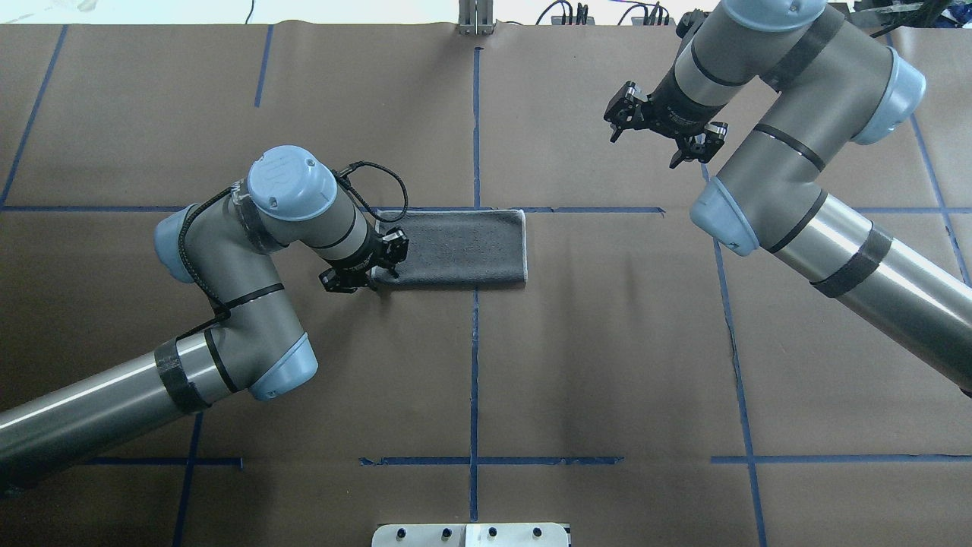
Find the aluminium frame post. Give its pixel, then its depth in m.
(476, 17), 0.991 m
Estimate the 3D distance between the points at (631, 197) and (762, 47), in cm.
42.8
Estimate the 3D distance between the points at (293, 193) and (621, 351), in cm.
53.3
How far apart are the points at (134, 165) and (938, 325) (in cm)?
113.6
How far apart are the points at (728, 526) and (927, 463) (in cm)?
31.4
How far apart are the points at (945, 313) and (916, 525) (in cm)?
45.8
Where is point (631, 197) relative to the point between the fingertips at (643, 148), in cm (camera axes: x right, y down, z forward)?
2.2, 4.8, 14.5
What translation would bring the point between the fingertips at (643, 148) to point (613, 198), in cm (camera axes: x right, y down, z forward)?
-0.7, 5.1, 14.7
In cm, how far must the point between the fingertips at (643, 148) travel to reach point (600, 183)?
16.7
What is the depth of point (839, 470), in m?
0.76
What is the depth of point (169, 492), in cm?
73.3
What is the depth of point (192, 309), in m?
0.83
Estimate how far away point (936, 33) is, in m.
1.04
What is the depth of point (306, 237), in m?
0.59
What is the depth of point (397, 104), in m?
0.97
